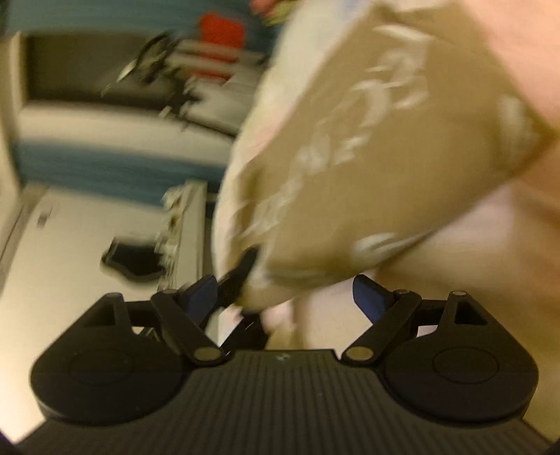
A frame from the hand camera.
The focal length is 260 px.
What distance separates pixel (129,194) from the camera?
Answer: The depth is 184.3 cm.
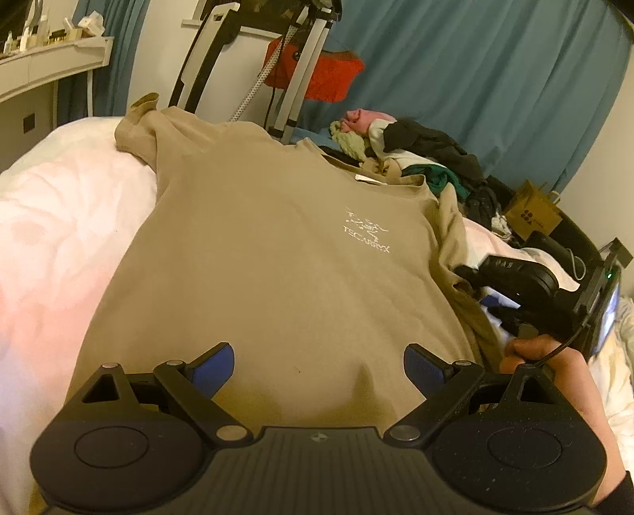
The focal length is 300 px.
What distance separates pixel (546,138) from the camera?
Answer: The depth is 118.7 cm.
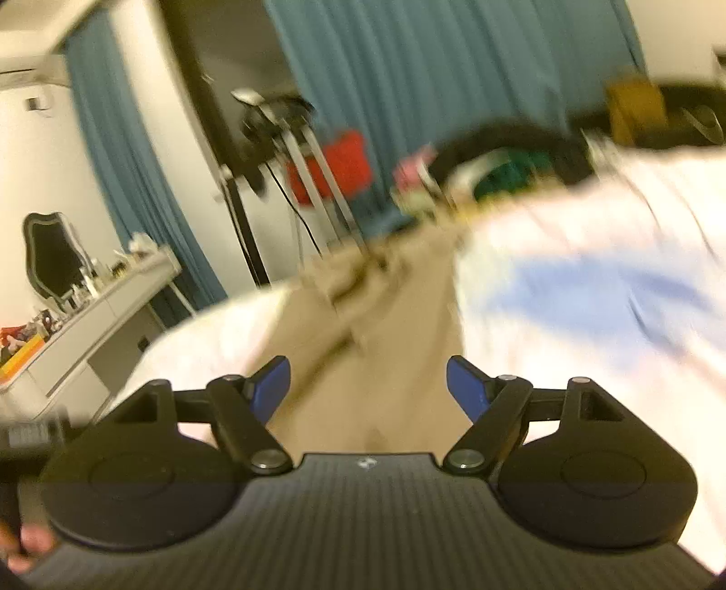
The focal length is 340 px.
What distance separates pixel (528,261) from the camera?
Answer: The depth is 39.3 cm.
